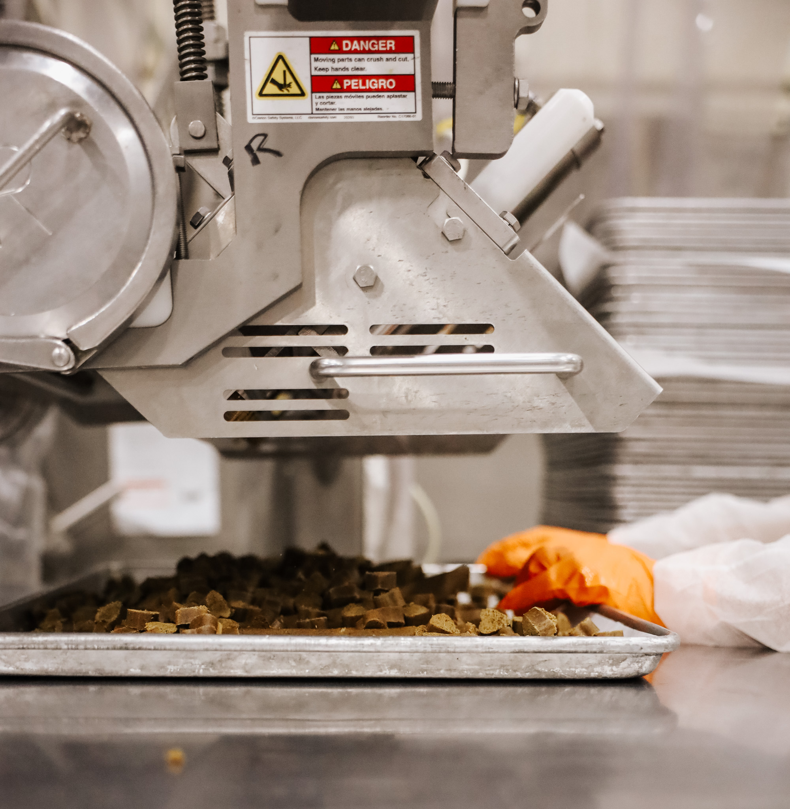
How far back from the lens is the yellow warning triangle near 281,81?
76.6 cm
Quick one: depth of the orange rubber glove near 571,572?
89.7 cm
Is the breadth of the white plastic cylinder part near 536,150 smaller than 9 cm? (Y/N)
Y
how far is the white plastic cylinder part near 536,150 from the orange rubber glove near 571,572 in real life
39.2 cm
